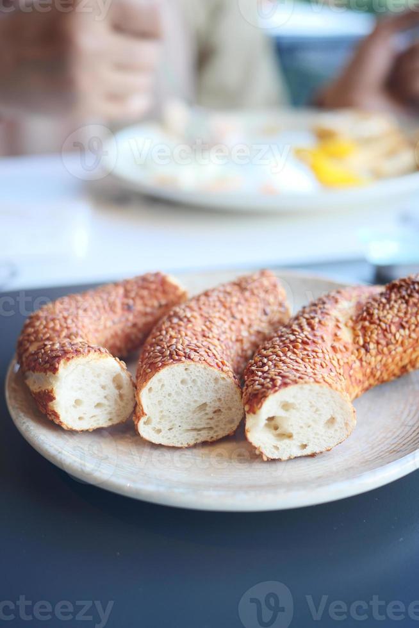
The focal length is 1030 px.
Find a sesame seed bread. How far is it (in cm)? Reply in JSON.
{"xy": [205, 360], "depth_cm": 36.9}
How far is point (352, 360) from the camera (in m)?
0.390
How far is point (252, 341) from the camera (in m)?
0.413
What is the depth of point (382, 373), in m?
0.398
